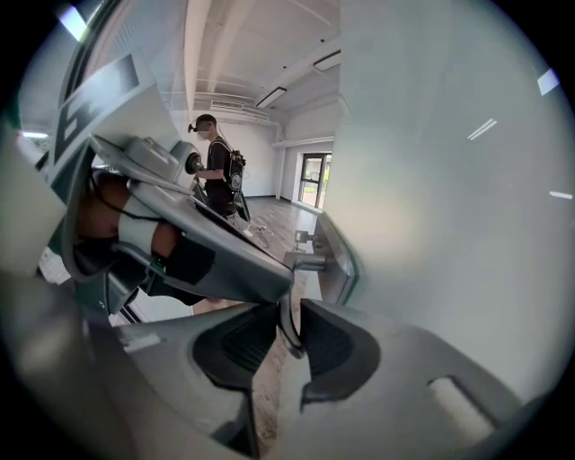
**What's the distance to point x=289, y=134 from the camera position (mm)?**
4066 mm.

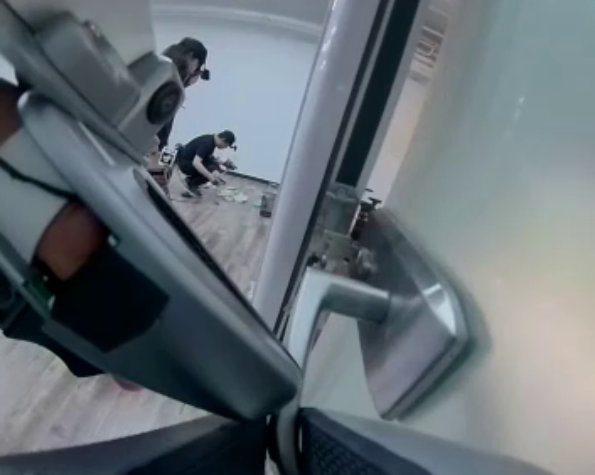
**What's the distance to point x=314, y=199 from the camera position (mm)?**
226 mm.

